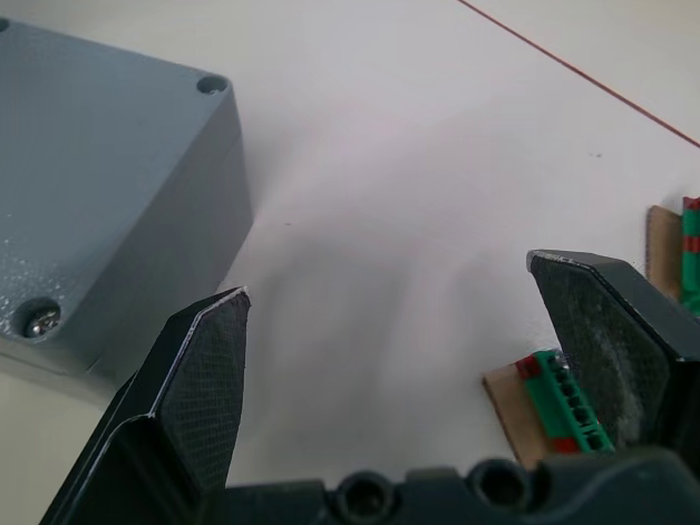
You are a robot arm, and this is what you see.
- Checking: how far is the spot at pixel (133,319) from my camera right now in cm?
- roughly 9.3 centimeters
- Give me the range from the camera to the spot at pixel (328,219). Use cm.
- roughly 15.6 centimeters
- What's the spatial distance between the lid near (80,163) and the spot at pixel (385,367) in cm?
- roughly 9.5 centimeters
- Length of the straight line joining the spot at pixel (133,319) and the spot at pixel (117,155) in cm?
- roughly 3.7 centimeters
- camera distance: the spot at pixel (159,465) less than the lid near (80,163)? Reply YES or NO.
- YES
- camera to the spot at pixel (356,278) longer than camera to the spot at pixel (117,155)? Reply YES or NO.
- YES
